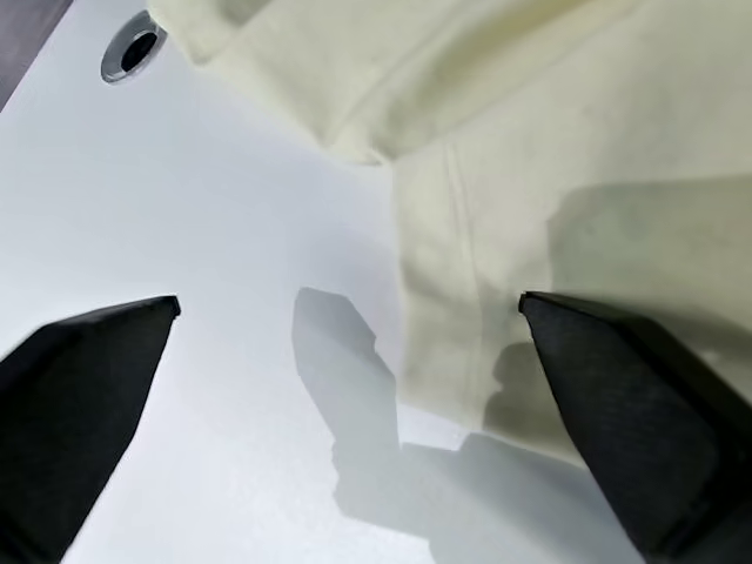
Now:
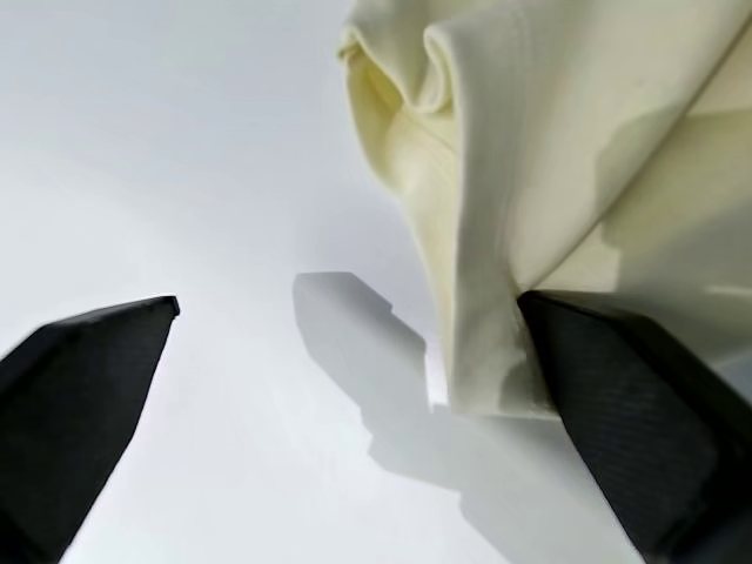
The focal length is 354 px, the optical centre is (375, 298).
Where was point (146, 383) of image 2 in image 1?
on the gripper
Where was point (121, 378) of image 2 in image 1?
on the gripper
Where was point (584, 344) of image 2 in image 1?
on the gripper
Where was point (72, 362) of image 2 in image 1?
on the gripper
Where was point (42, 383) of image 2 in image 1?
on the gripper
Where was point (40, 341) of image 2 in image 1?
on the gripper
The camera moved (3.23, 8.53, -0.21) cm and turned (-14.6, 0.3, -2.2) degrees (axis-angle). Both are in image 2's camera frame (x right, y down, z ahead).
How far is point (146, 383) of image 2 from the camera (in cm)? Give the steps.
Same point in image 1: it moves with the camera, so can't triangulate
Depth by eye ≈ 8.8 cm
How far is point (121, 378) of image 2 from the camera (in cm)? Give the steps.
Same point in image 1: it moves with the camera, so can't triangulate
Depth by eye ≈ 7.8 cm
